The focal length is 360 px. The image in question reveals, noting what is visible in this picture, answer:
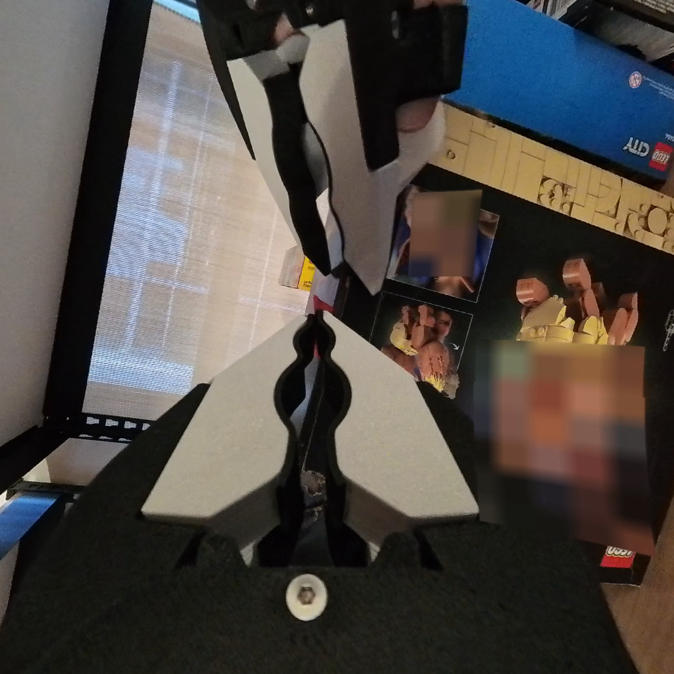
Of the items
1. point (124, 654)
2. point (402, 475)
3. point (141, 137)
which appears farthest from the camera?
point (141, 137)

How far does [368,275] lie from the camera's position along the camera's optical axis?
16.8cm

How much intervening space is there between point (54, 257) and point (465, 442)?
0.64 m

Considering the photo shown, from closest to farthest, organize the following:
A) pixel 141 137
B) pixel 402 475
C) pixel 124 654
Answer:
pixel 124 654
pixel 402 475
pixel 141 137

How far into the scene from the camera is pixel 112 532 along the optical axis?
0.194 feet

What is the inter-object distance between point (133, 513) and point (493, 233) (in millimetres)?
207

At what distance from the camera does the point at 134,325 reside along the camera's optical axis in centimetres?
60.2

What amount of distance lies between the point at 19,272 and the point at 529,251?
22.08 inches

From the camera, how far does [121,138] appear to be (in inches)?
22.18

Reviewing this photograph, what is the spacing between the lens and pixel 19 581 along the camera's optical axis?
550mm

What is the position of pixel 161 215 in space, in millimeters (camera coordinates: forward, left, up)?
(605, 303, 210)

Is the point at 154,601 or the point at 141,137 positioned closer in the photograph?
the point at 154,601

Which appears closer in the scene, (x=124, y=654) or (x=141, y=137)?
(x=124, y=654)

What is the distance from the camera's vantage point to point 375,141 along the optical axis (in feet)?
0.39

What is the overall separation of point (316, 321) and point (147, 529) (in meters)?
0.08

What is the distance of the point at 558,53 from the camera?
0.919ft

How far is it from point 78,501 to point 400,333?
15.9 centimetres

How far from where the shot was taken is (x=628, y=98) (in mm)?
302

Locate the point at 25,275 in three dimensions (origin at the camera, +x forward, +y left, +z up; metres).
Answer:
(0.446, 0.407, 0.081)

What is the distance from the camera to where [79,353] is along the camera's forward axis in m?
0.57

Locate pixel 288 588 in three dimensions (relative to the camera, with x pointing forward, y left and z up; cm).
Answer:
(5.0, 0.7, -3.6)

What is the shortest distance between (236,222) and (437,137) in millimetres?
554
